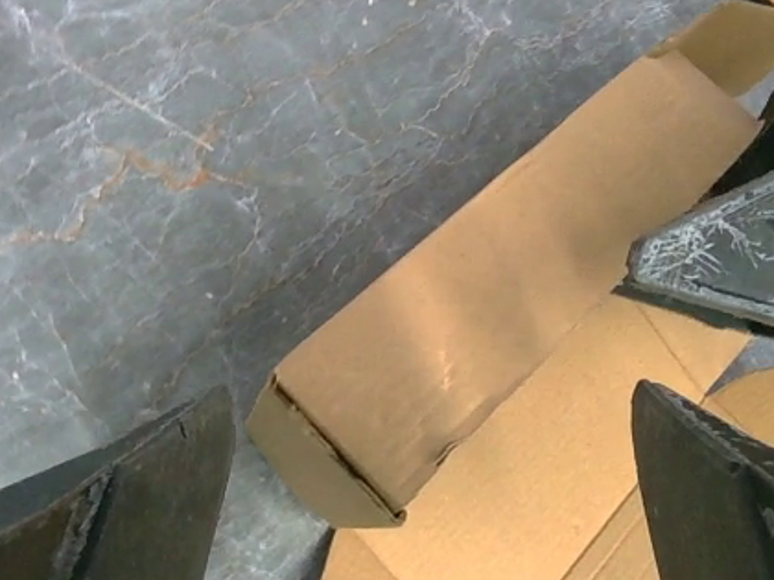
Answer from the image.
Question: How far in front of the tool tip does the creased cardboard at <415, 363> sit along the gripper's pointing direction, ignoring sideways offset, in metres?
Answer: around 0.034 metres

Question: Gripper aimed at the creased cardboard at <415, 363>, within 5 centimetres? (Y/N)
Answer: Y

